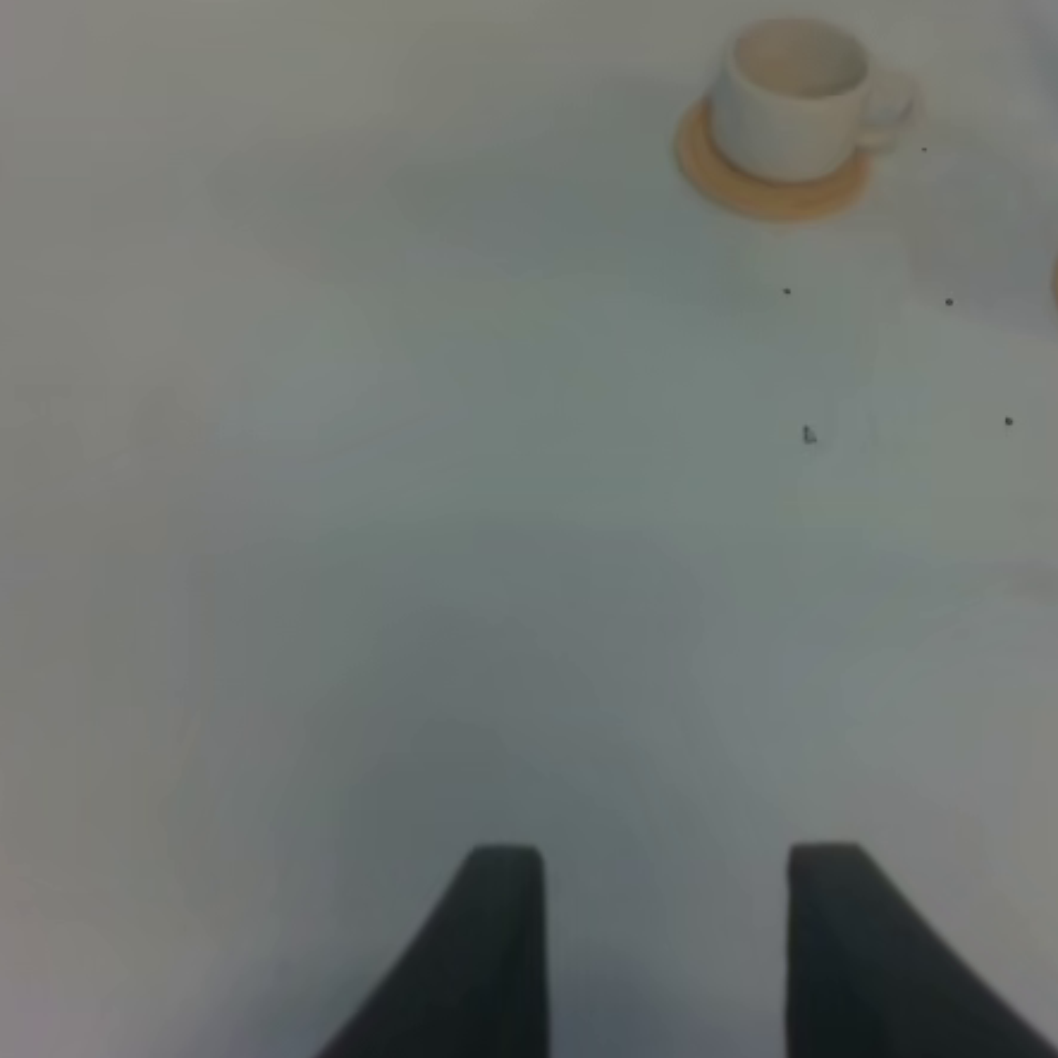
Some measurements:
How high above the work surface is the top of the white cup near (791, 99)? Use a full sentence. Measured up from the work surface, the highest point of the white cup near (791, 99) is at 0.035 metres.
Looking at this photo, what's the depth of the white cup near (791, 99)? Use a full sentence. Relative to the camera, the white cup near (791, 99) sits at a depth of 0.483 metres.
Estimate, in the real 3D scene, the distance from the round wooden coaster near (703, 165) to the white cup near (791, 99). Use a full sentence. The vector from the round wooden coaster near (703, 165) to the white cup near (791, 99) has a length of 0.046 metres.
